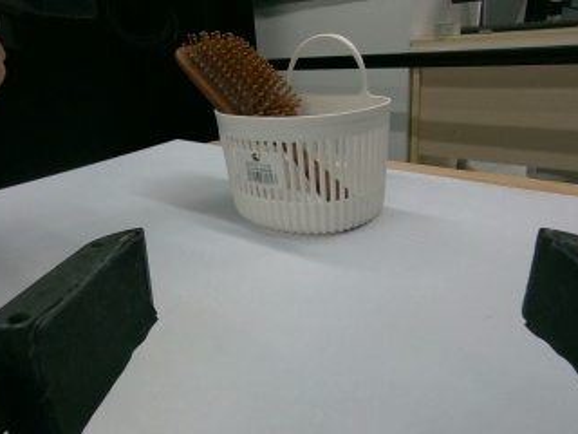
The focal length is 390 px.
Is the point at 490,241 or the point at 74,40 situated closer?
the point at 490,241

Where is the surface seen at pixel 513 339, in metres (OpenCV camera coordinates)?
(0.122, 0.066, 0.208)

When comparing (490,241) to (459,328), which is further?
(490,241)

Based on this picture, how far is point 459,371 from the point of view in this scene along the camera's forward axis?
192mm

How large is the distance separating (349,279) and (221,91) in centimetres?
20.9

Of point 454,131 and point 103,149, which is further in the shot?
point 454,131

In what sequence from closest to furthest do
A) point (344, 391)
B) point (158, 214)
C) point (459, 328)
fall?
point (344, 391) < point (459, 328) < point (158, 214)

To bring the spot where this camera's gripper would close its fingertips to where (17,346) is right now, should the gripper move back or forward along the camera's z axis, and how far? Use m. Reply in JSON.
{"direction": "back", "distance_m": 0.057}

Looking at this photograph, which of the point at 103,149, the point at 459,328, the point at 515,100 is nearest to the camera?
the point at 459,328

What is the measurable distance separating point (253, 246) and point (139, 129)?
1.038m

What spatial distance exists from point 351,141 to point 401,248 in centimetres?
9.2

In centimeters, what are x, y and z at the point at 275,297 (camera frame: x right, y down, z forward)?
(-0.9, 5.4, 26.2)

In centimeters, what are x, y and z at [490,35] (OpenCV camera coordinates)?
(64.5, -58.1, 122.9)

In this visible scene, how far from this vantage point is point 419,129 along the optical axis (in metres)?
1.495

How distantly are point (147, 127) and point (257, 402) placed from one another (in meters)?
1.204

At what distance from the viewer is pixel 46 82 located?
3.251ft

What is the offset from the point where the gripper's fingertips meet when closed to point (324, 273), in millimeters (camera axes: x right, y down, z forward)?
(13, 33, 171)

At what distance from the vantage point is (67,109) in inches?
40.94

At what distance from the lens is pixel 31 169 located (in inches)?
38.77

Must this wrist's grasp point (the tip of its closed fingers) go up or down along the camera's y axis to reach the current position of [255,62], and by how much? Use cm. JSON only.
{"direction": "up", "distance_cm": 16.0}

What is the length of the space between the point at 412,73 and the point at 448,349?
4.566ft

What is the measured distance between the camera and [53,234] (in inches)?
15.22

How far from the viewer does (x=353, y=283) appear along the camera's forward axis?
269 millimetres

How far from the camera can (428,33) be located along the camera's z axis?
1.473 m

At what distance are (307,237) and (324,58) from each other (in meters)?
1.094

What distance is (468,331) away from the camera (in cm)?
21.7

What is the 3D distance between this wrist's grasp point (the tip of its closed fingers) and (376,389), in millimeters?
110
